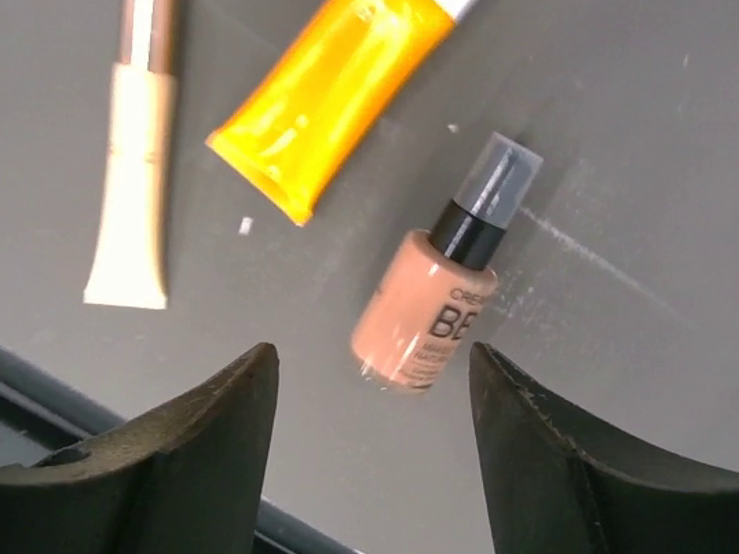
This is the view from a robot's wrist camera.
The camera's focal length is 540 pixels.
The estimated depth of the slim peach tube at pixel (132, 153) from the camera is 20 cm.
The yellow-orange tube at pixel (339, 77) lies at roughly 18 cm from the camera.
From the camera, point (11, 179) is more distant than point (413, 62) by 5 cm.
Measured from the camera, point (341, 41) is 18 cm away.
